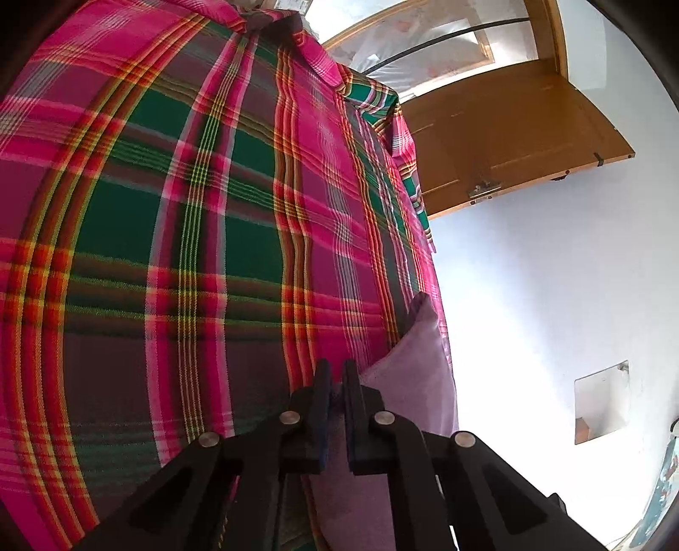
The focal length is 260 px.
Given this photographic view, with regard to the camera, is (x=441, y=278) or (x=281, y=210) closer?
(x=281, y=210)

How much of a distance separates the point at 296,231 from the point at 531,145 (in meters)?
1.437

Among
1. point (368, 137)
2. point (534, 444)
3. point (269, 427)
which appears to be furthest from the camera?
point (534, 444)

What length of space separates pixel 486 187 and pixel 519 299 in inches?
24.39

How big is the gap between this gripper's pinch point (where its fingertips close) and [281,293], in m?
0.052

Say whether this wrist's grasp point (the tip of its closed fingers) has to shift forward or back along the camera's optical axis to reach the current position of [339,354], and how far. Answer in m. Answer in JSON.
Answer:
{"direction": "forward", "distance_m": 0.047}

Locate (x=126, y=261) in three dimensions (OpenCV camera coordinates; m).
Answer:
(-0.087, -0.015, 0.081)

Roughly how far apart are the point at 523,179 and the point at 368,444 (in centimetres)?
134.8

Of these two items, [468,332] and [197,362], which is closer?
[197,362]

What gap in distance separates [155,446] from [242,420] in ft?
0.147

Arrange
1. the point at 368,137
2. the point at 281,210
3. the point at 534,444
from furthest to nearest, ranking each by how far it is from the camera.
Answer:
the point at 534,444 > the point at 368,137 > the point at 281,210

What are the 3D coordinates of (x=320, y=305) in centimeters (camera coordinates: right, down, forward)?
(-1.1, 0.5, 17.6)

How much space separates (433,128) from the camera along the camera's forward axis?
1265 mm

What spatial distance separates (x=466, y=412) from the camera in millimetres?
1283

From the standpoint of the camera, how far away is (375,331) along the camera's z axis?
0.228 meters

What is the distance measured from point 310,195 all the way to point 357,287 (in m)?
0.087

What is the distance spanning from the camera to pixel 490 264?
1.262 meters

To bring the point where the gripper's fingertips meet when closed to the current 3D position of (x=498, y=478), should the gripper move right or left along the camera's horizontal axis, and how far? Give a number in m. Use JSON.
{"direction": "right", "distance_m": 0.048}

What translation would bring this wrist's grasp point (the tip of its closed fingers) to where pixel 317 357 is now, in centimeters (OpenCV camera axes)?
(-1.2, 0.3, 2.9)

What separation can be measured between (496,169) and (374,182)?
1098 mm

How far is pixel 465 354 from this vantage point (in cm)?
132.5

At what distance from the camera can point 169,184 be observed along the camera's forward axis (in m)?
0.103

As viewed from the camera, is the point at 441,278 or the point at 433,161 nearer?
the point at 433,161

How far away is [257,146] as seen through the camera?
161 mm

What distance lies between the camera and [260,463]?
0.203 ft

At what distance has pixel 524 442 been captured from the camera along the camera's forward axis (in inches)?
41.00

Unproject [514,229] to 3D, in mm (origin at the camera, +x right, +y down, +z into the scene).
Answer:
(993, -384, 1172)
